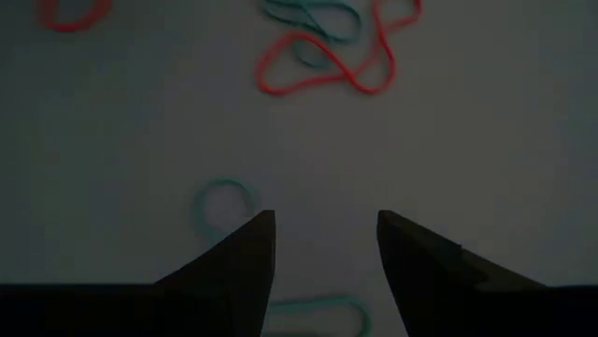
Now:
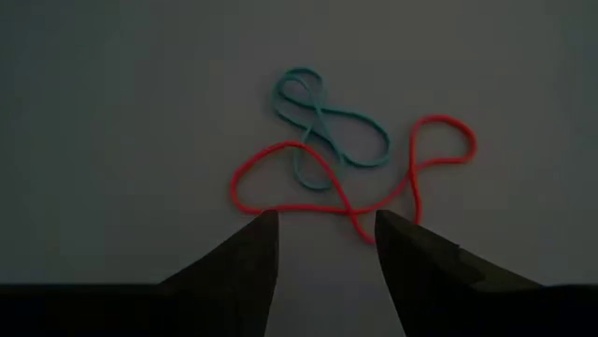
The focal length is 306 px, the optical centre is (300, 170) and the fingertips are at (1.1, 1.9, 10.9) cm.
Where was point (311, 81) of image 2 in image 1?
out of view
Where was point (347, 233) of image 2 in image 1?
[350, 92]
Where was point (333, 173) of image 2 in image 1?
[328, 50]
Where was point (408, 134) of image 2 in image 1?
[372, 7]
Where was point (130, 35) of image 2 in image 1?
out of view
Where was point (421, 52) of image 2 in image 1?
out of view
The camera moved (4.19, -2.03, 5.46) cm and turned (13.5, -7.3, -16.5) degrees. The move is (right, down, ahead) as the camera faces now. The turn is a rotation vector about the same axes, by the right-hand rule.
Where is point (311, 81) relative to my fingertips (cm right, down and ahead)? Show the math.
In image 1: out of view, so can't triangulate
Estimated depth ≈ 17.1 cm
Right of the camera = (x - centre x) × depth / focal length = (311 - 300) × 17.1 / 306 = 0.6 cm
Down from the camera = (y - centre y) × depth / focal length = (81 - 170) × 17.1 / 306 = -5.0 cm
From the fingertips = (right, down, depth) - fingertips = (0.6, -5.0, 17.1) - (1.1, 1.9, 10.9) = (-0.5, -6.9, 6.2) cm
Between the fingers? no
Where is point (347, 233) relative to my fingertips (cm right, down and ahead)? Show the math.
In image 1: (350, 92)
Lens distortion: small
Without the rotation = (350, 92) rotated by (-13.5, 7.3, 16.5) degrees = (399, 187)
Parallax in x = 399 - 347 = 52 px
Pixels from centre = 399 - 300 = 99 px
Depth = (focal length × move right - pixels from centre × move ahead) / parallax = (306 × 4.19 - 99 × 5.46) / 52 = (1282.14 - 540.54) / 52 = 741.6 / 52 = 14.3 cm
Right of the camera = (x - centre x) × depth / focal length = (347 - 300) × 14.3 / 306 = 2.2 cm
Down from the camera = (y - centre y) × depth / focal length = (233 - 170) × 14.3 / 306 = 2.9 cm
From the fingertips = (right, down, depth) - fingertips = (2.2, 2.9, 14.3) - (1.1, 1.9, 10.9) = (1.1, 1.0, 3.4) cm
Between the fingers? no
